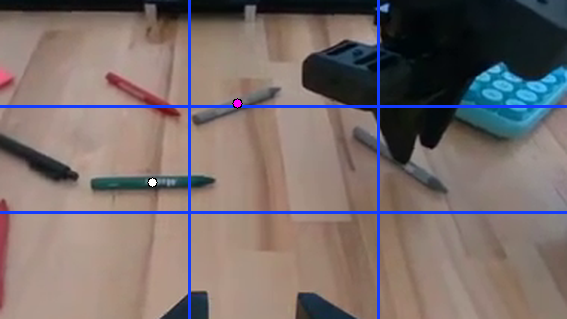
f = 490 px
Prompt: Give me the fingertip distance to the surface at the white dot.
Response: around 24.8 cm

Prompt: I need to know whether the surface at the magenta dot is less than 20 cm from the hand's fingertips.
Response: nope

